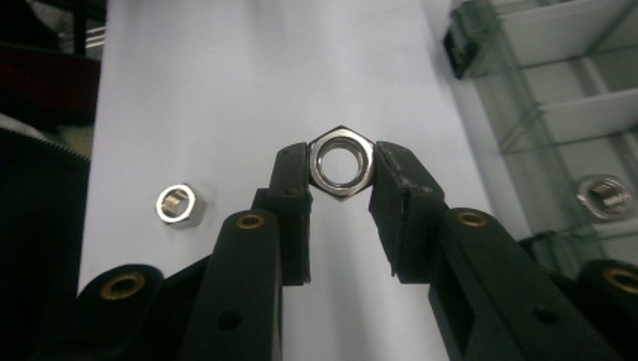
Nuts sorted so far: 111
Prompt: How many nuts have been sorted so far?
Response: 111 nuts

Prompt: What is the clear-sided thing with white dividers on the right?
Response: A compartment box

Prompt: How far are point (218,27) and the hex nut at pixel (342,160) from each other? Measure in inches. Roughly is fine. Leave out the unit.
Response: 5

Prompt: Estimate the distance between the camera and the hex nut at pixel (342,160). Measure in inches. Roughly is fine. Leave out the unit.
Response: 7

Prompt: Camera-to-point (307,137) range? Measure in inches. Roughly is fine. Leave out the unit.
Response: 7

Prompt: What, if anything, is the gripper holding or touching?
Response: It is holding a metal hex nut between its two fingertips.

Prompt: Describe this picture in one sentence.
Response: A dark two-fingered gripper is over a white surface with metal nuts around it and a clear-sided, divided container on the right.

